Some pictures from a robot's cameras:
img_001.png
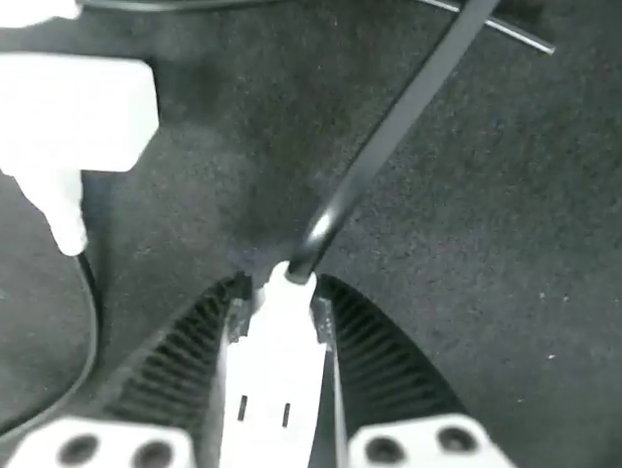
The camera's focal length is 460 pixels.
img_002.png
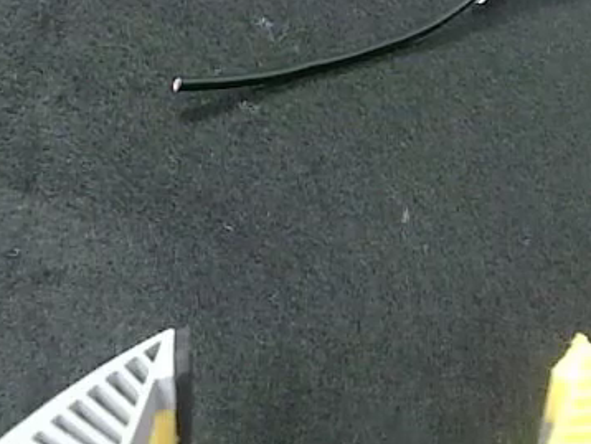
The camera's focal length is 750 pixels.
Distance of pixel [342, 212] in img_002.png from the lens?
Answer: 0.230 m
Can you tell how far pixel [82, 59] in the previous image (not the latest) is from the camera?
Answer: 0.125 m
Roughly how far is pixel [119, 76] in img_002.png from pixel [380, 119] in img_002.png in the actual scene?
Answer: 0.087 m
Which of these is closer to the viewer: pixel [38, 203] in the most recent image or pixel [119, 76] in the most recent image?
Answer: pixel [38, 203] in the most recent image
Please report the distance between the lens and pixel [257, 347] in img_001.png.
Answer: 0.126 m
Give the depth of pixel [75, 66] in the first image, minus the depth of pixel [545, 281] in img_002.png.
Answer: -0.117 m
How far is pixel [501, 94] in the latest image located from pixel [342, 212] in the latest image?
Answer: 0.084 m
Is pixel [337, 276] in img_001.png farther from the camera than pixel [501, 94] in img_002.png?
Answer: no
